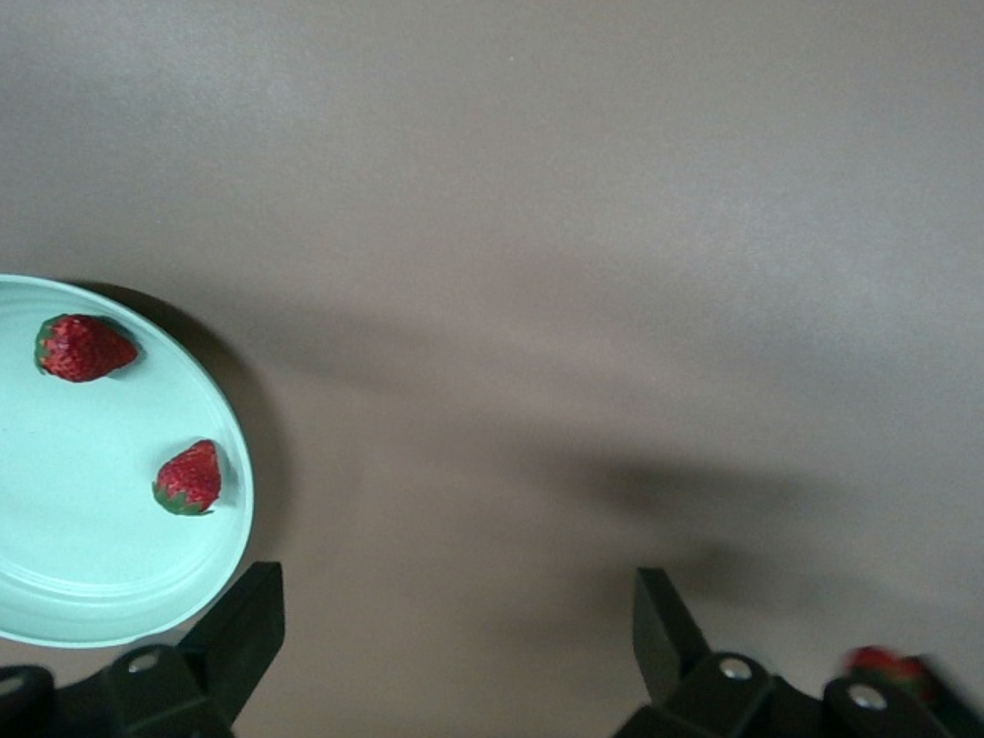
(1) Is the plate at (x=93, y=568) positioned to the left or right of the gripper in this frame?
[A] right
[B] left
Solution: B
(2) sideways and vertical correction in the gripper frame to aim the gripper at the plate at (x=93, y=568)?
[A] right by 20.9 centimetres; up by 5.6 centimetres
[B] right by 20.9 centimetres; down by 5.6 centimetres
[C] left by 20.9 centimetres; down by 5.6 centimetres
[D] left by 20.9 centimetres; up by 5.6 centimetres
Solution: C
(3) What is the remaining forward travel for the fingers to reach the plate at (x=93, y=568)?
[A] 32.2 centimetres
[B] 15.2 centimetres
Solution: B
